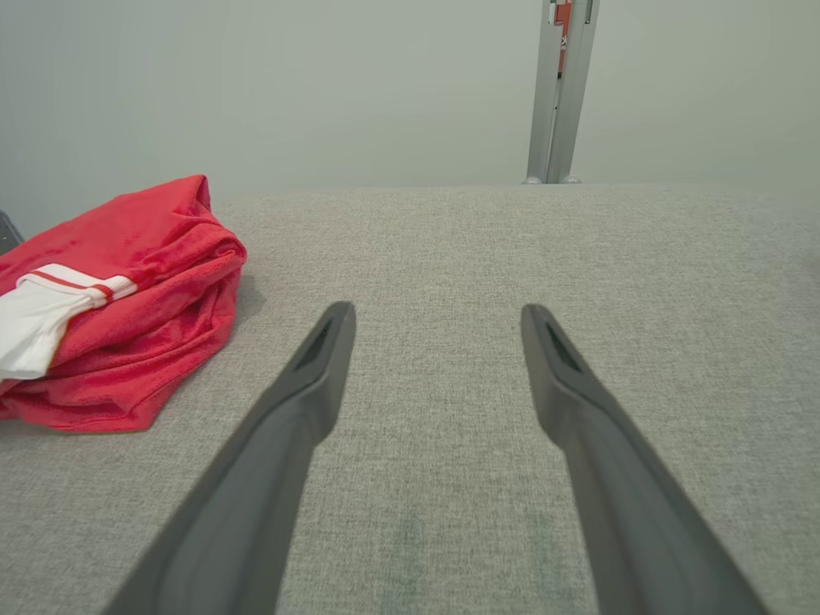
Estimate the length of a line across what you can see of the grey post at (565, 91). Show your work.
Real size ≈ 7.4 cm
Endpoints: (535, 88), (583, 94)
Size in the image = √((583 - 535)² + (94 - 88)²) = 48 px
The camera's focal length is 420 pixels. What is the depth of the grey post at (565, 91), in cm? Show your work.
Distance from the camera = focal length · real size / size in the image = 420 · 7.4 / 48 = 64.8 cm
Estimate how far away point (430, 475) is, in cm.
16.6
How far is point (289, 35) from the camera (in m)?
0.579
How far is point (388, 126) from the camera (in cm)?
65.7
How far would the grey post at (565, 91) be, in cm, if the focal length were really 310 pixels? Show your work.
Distance from the camera = focal length · real size / size in the image = 310 · 7.4 / 48 = 47.8 cm
